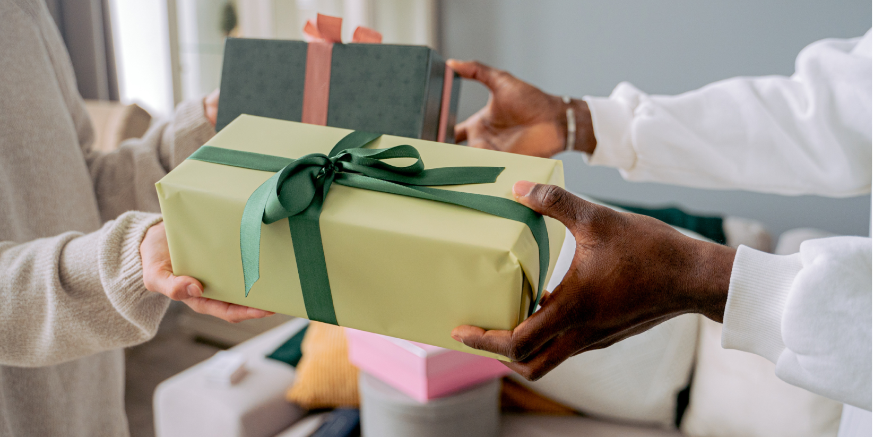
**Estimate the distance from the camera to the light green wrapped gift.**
The depth is 44.0 cm.

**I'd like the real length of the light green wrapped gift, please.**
30.7 cm, roughly.

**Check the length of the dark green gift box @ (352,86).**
About 23.0 cm, I think.

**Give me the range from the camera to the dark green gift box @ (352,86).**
59.2 cm from the camera.

